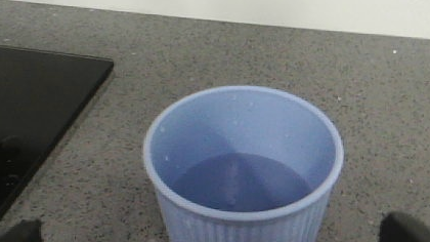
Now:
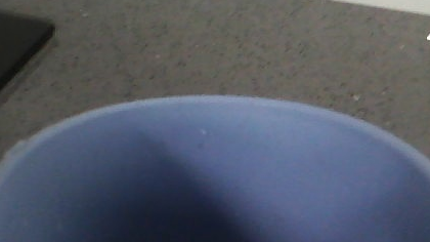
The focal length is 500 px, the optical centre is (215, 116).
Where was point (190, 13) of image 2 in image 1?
[212, 47]
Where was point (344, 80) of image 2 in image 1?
[330, 87]
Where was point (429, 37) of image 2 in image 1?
[393, 52]
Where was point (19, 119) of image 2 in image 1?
[100, 128]
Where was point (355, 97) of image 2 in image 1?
[339, 98]
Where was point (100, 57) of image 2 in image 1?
[150, 83]
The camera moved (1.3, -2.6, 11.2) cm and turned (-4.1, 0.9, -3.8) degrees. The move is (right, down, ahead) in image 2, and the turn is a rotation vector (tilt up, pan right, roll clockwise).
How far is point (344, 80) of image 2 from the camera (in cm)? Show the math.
Same point in image 1: (330, 87)
Lens distortion: small
Without the rotation = (330, 87) rotated by (4.1, -0.9, 3.8) degrees = (325, 59)
Shift in y = 59 - 80 = -21 px
Pixels from centre = 59 - 116 = -57 px
Depth = (focal length × move down - pixels from centre × move ahead) / shift = (500 × (-2.6) - (-57) × 11.2) / (-21) = (-1300 - (-638.4)) / (-21) = -661.6 / (-21) = 31.5 cm
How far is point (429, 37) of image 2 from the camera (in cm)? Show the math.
Same point in image 1: (393, 52)
Lens distortion: small
Without the rotation = (393, 52) rotated by (4.1, -0.9, 3.8) degrees = (391, 28)
Shift in x = 391 - 429 = -38 px
Pixels from centre = 391 - 215 = 176 px
Depth = (focal length × move right - pixels from centre × move ahead) / shift = (500 × 1.3 - 176 × 11.2) / (-38) = (650 - 1971.2) / (-38) = -1321.2 / (-38) = 34.8 cm
